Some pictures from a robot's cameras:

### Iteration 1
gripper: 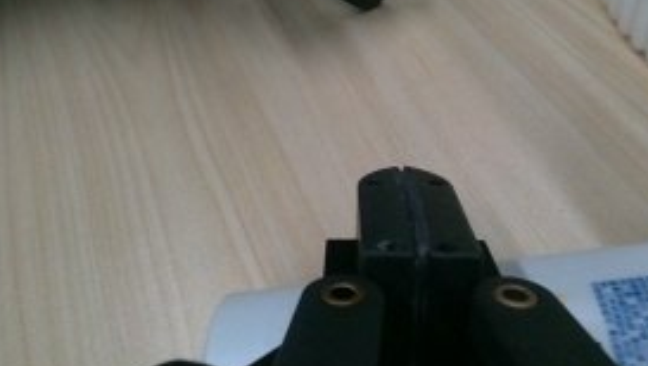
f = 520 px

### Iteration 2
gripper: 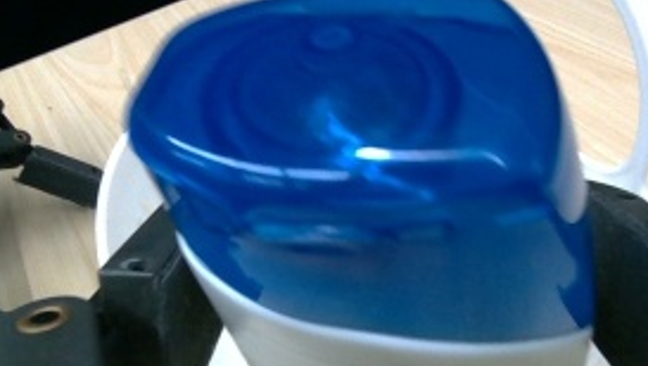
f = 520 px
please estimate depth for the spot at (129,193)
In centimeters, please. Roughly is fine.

15

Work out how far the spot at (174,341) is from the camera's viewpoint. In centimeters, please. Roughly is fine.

7

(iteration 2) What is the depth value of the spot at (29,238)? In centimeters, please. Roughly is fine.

28

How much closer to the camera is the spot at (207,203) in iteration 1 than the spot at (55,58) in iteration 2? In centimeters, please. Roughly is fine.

22

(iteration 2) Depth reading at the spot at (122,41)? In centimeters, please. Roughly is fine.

40

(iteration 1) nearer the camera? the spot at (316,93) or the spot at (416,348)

spot at (416,348)

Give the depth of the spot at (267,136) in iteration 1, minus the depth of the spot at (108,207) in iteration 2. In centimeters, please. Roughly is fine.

4

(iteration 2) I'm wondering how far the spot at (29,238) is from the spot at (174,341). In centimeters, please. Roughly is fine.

24

